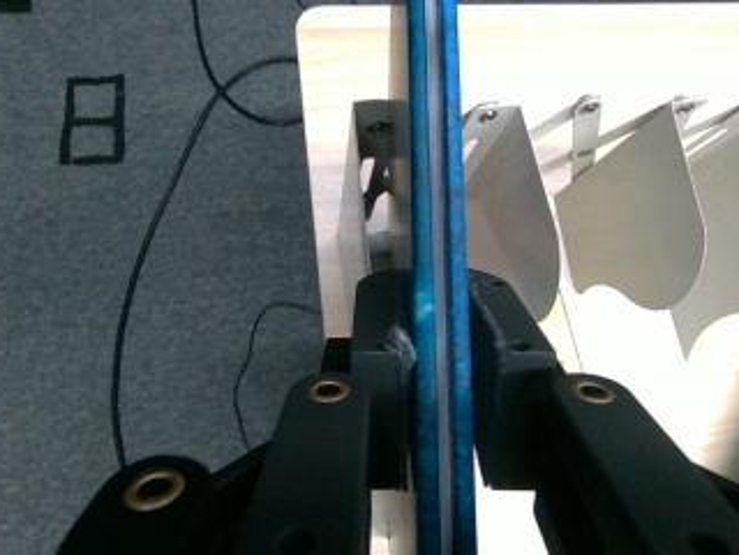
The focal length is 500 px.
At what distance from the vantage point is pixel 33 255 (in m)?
0.97

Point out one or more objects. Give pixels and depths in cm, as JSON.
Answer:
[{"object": "rack", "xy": [636, 218], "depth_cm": 28.3}]

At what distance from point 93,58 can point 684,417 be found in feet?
4.01

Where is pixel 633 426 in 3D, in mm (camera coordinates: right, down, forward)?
(34, 19, 63)

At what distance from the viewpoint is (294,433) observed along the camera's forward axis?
0.06 meters

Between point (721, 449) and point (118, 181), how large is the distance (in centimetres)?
105.7

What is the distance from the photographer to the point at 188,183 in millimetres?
1029

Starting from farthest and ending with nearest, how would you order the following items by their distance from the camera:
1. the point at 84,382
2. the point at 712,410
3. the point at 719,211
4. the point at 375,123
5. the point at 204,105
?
the point at 204,105 > the point at 84,382 > the point at 712,410 > the point at 719,211 > the point at 375,123

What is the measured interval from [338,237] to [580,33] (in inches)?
11.49

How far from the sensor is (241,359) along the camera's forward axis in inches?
37.90

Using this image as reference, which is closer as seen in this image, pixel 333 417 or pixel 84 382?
pixel 333 417

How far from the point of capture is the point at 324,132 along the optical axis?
0.39 m

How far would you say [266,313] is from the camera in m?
0.99

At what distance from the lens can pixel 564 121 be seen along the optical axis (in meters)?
0.26

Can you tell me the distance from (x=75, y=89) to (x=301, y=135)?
47.6 cm

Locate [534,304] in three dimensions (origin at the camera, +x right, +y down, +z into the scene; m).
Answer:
(0.086, 0.014, 0.258)

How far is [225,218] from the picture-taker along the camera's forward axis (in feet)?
3.35

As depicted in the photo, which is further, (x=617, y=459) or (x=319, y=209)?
(x=319, y=209)
